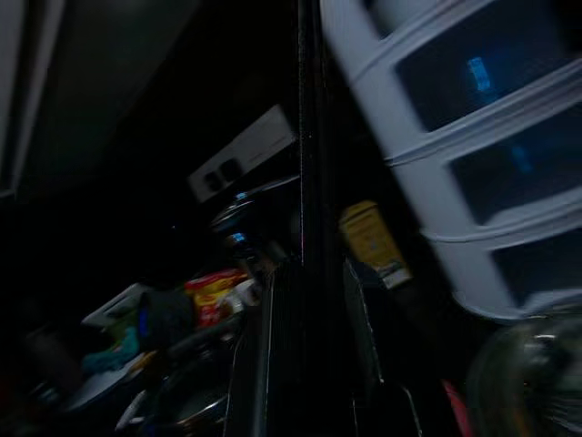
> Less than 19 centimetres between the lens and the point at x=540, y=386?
no
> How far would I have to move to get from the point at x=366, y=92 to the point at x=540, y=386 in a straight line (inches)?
12 inches
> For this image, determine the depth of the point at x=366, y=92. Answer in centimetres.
42 centimetres
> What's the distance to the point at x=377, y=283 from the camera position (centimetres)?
9 centimetres
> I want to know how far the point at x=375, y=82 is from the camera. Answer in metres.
0.40 metres
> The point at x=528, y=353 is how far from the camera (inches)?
10 inches
